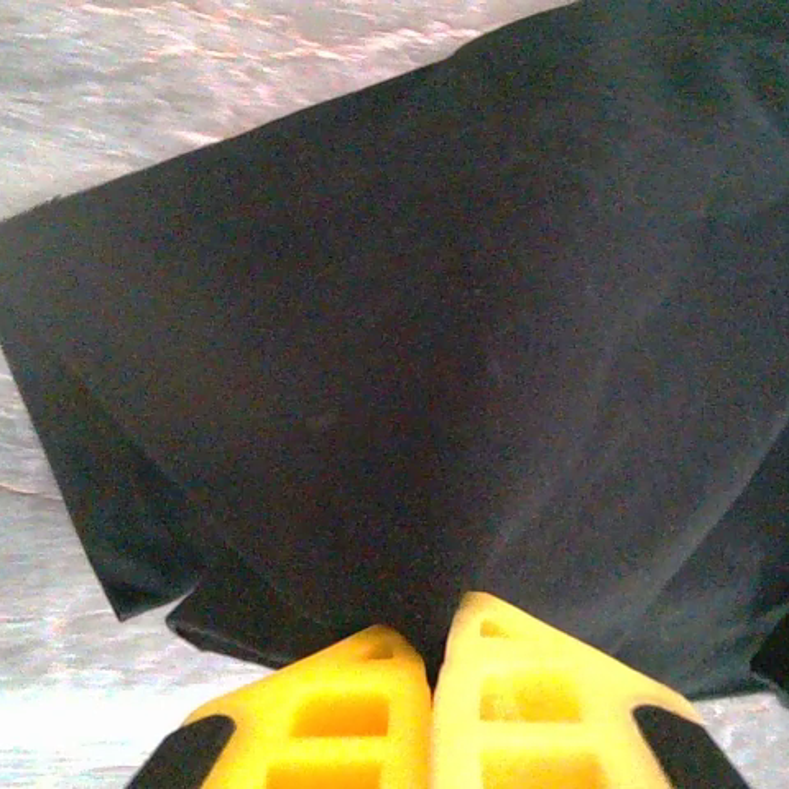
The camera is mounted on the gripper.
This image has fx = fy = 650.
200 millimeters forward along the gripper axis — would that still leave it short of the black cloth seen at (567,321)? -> no
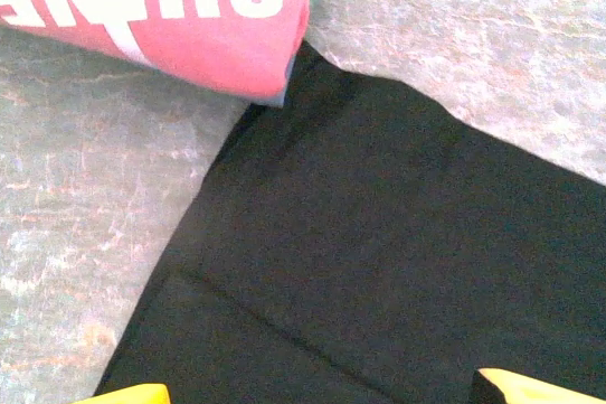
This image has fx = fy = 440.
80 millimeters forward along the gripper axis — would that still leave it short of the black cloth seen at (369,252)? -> yes
